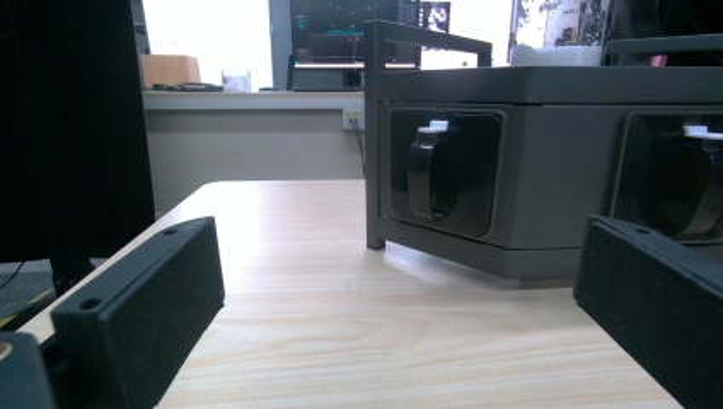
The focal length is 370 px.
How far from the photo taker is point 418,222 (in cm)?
24.7

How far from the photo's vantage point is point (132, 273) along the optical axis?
0.067 meters

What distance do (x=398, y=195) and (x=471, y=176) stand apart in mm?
56

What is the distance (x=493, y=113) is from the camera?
196 mm

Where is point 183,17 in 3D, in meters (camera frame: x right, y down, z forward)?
(-1.857, -1.966, 3.865)

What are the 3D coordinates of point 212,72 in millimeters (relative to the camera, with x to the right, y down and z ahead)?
(-1593, -1427, 3980)

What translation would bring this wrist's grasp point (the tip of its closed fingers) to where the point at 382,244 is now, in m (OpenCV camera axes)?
(0.007, 0.024, 0.174)

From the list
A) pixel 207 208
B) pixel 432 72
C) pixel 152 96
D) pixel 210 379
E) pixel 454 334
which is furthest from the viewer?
pixel 152 96

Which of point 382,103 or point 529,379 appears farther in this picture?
point 382,103

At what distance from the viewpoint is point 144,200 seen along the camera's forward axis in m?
1.215

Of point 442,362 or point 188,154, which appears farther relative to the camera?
point 188,154

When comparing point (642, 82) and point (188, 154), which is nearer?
point (642, 82)

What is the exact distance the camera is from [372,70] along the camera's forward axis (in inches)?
9.55

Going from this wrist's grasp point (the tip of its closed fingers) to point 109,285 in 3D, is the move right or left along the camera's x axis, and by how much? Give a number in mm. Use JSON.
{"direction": "left", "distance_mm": 54}

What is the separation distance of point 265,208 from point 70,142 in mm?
1155

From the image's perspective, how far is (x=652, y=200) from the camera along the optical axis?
20.8 centimetres

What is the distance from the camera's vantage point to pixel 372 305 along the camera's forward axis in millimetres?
212

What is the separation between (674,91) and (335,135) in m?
1.389

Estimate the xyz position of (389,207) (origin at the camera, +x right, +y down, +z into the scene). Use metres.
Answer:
(0.021, 0.002, 0.261)

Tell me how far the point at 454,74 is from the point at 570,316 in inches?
5.91

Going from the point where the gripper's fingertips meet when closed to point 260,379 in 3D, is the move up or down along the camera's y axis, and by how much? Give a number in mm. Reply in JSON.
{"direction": "down", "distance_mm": 68}

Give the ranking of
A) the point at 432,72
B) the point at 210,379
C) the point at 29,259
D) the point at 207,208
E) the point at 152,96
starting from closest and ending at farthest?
the point at 210,379 → the point at 432,72 → the point at 207,208 → the point at 29,259 → the point at 152,96

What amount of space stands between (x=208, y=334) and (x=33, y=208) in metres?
1.308

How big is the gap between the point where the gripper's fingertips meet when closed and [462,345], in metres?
0.100

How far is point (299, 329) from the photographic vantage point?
18.9cm

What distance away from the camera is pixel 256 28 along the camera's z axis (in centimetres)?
376.4

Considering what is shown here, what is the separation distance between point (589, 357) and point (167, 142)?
1.639 metres
